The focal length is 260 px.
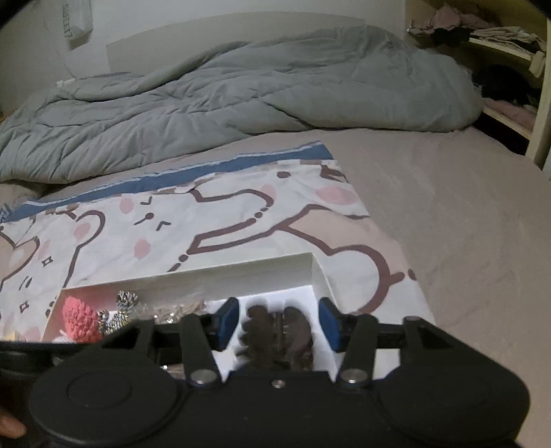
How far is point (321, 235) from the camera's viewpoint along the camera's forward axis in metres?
0.32

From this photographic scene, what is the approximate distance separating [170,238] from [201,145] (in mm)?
335

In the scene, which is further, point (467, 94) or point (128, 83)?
point (128, 83)

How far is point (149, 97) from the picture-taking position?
682 millimetres

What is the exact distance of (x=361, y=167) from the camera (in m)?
0.48

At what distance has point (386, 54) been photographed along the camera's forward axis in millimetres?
710

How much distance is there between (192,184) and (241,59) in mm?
598

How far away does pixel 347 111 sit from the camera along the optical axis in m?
0.61

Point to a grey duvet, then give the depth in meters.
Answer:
(241, 93), 0.586 meters

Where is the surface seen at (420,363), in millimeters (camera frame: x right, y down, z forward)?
(38, 34, 55)

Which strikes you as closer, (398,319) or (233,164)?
(398,319)

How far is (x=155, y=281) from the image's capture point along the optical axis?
0.24 meters

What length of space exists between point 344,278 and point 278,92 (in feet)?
1.78

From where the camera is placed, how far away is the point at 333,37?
0.72 meters

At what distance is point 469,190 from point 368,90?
16.40 inches

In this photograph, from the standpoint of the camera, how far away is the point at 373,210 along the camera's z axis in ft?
1.24

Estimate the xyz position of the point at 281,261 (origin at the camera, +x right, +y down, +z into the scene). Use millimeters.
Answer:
(0, 22, 253)

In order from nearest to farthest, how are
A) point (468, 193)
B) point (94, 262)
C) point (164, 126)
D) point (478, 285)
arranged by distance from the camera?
point (478, 285) → point (94, 262) → point (468, 193) → point (164, 126)
